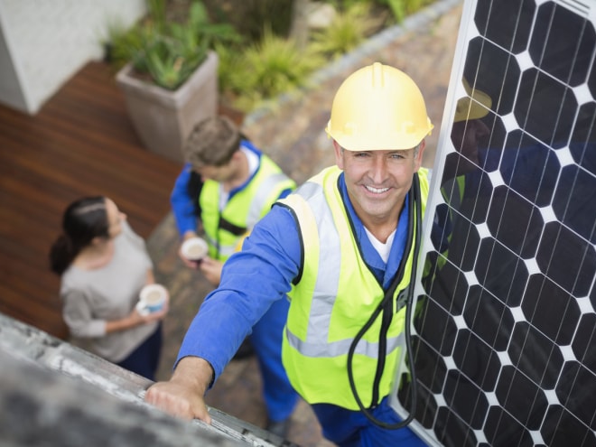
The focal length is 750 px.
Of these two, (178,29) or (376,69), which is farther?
(178,29)

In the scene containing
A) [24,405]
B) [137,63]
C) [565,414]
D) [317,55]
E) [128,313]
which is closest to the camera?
[24,405]

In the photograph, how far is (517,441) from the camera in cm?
249

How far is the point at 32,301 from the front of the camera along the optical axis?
18.2 feet

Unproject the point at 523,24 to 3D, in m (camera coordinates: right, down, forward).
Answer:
(0.51, -0.45, 1.68)

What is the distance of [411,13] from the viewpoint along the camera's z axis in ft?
26.4

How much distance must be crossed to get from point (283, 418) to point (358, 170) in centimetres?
269

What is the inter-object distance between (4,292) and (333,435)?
10.7 feet

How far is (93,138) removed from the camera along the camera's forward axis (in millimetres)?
6759

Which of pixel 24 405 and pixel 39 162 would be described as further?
pixel 39 162

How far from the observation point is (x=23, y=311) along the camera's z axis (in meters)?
5.47

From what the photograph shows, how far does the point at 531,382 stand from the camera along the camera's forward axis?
2.28 meters

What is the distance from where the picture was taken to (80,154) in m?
6.61

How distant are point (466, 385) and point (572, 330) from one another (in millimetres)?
660

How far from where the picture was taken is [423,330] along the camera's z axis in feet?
8.68

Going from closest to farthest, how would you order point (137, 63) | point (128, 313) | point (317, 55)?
point (128, 313) < point (137, 63) < point (317, 55)

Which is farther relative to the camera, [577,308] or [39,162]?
[39,162]

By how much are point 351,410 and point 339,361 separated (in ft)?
1.30

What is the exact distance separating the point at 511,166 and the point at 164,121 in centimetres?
473

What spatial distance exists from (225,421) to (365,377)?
3.21ft

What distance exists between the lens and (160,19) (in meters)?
7.41

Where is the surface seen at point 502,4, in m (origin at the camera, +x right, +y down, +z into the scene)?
(0.47, -0.50, 1.70)

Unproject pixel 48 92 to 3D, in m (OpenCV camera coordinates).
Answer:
(-2.37, -1.24, 7.11)
